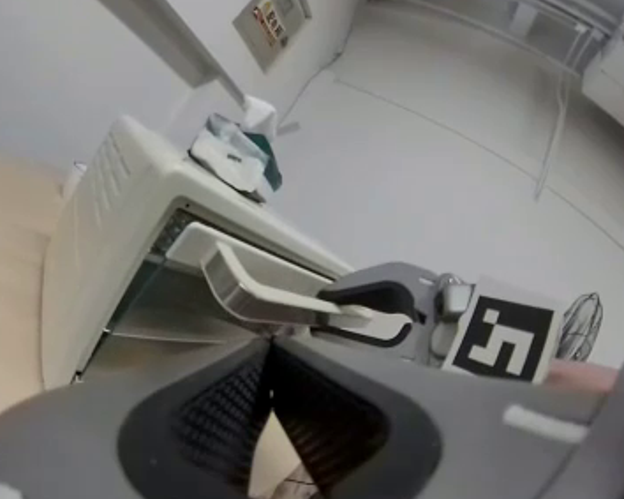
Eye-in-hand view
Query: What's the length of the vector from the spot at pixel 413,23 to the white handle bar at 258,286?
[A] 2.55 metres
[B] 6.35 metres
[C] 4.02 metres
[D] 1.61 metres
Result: A
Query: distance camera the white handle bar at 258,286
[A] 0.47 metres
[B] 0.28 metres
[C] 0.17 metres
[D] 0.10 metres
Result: C
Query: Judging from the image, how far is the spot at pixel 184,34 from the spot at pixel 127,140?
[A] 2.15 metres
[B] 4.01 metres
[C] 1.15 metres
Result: C
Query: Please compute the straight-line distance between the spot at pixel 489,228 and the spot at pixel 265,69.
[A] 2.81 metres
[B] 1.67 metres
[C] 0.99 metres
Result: B
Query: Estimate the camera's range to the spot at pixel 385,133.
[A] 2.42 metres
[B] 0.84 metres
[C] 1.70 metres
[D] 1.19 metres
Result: C
